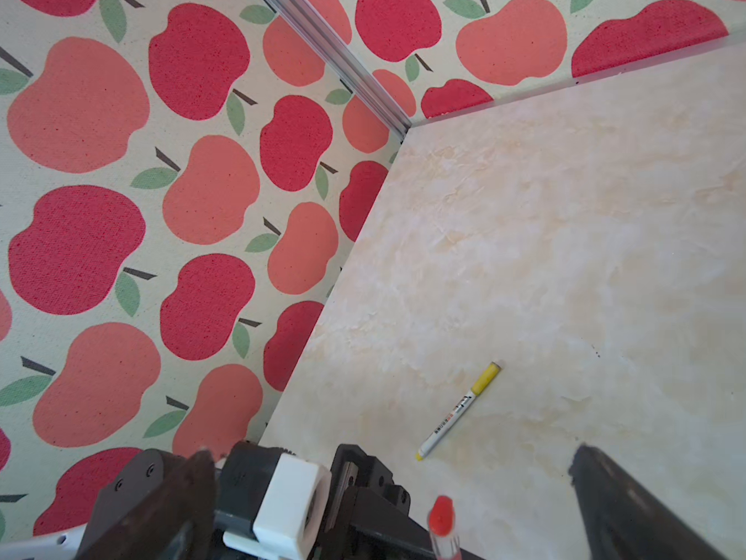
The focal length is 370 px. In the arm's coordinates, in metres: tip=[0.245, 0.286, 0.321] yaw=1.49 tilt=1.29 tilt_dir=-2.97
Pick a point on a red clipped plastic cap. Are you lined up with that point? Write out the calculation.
Red clipped plastic cap: pixel (442, 515)
Spot straight below the gripper: (675, 555)
Offset right in the picture ≈ -0.017 m
Offset up in the picture ≈ -0.003 m
Picture right, in the arm's axes = (cos(yaw), sin(yaw)) = (cos(1.49), sin(1.49)) = (0.081, 0.997)
Picture up, in the arm's axes = (-sin(yaw), cos(yaw)) = (-0.997, 0.081)
Move = offset right * picture right + offset up * picture up = -0.017 * (0.081, 0.997) + (-0.003) * (-0.997, 0.081) = (0.002, -0.017) m
Target = tip + move = (0.245, 0.286) + (0.002, -0.017) = (0.247, 0.269) m
Distance to move = sqrt(0.002^2 + (-0.017)^2) = 0.017 m
Lined up (within 0.02 m)? 0.017 < 0.02, so yes
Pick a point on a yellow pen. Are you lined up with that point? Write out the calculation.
Yellow pen: pixel (490, 372)
Spot straight below the gripper: (675, 555)
Offset right in the picture ≈ -0.111 m
Offset up in the picture ≈ 0.164 m
Picture right, in the arm's axes = (cos(yaw), sin(yaw)) = (cos(1.49), sin(1.49)) = (0.081, 0.997)
Picture up, in the arm's axes = (-sin(yaw), cos(yaw)) = (-0.997, 0.081)
Move = offset right * picture right + offset up * picture up = -0.111 * (0.081, 0.997) + 0.164 * (-0.997, 0.081) = (-0.172, -0.097) m
Target = tip + move = (0.245, 0.286) + (-0.172, -0.097) = (0.073, 0.189) m
Distance to move = sqrt((-0.172)^2 + (-0.097)^2) = 0.197 m
Lined up (within 0.02 m)? 0.197 >= 0.02, so no
